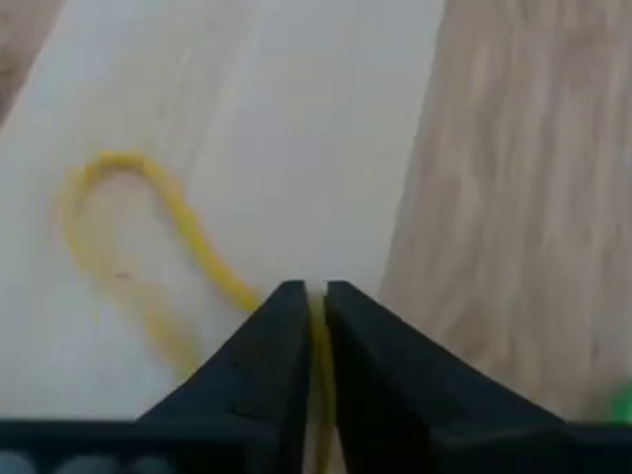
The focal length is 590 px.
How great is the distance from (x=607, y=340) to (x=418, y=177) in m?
0.04

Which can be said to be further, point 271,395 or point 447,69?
point 447,69

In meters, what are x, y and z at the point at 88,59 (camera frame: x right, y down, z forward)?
(-0.046, -0.036, 0.113)

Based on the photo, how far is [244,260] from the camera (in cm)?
10.1

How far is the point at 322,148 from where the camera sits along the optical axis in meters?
0.11

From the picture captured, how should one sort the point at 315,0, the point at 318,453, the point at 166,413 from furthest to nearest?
the point at 315,0 → the point at 318,453 → the point at 166,413

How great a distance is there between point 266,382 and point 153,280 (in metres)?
0.04

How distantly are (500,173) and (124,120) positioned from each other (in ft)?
0.23

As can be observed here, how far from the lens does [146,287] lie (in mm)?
100

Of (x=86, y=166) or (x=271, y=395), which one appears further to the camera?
(x=86, y=166)

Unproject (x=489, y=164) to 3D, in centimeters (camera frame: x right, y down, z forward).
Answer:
(3.0, -1.3, 10.5)

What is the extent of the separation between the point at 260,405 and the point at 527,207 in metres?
0.06

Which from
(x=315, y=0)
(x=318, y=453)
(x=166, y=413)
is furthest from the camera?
(x=315, y=0)

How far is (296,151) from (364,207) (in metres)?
0.02

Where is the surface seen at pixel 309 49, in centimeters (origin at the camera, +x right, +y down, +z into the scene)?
(-0.1, -3.6, 11.3)

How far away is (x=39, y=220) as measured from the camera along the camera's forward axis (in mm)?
103

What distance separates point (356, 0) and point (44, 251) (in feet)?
0.25

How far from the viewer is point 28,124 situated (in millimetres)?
108

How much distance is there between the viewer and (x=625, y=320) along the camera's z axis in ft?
0.32

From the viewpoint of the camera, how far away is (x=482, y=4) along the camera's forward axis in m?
0.12

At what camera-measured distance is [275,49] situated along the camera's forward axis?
11.3cm

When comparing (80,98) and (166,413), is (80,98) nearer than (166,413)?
No

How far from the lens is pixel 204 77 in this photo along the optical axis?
11.1 centimetres
